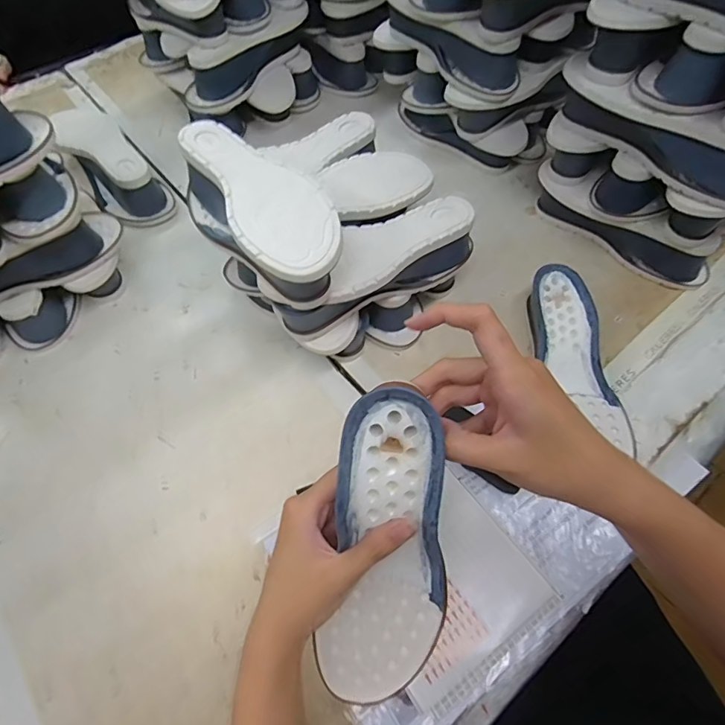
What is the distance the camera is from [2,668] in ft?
1.328

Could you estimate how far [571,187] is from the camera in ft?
2.017

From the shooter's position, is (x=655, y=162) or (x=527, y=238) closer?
(x=655, y=162)

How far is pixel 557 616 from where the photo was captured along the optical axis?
1.360ft

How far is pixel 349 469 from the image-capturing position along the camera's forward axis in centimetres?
28.2

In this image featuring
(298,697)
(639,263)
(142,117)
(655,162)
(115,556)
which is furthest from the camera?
(142,117)

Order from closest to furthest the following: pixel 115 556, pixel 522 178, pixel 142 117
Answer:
1. pixel 115 556
2. pixel 522 178
3. pixel 142 117

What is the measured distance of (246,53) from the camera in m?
0.722

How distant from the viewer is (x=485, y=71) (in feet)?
2.005

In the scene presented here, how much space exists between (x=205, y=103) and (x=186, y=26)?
3.84 inches

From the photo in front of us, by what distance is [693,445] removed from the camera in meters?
0.515

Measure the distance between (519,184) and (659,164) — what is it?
0.240m

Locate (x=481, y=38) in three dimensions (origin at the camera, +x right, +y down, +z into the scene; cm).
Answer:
(14.8, -40.2, 57.7)

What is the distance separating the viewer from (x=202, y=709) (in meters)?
0.384

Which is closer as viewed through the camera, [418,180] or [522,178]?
[418,180]

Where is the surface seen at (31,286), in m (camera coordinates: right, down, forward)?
(-0.388, -0.089, 0.546)

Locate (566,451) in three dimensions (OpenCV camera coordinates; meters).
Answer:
(0.118, 0.051, 0.268)

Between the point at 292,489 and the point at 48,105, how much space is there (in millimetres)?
858

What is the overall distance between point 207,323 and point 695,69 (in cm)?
59.8

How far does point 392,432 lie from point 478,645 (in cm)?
24.4

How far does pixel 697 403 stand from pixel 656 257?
20.1 centimetres

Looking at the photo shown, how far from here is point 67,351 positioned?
1.890 ft

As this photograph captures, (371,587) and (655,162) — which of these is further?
(655,162)
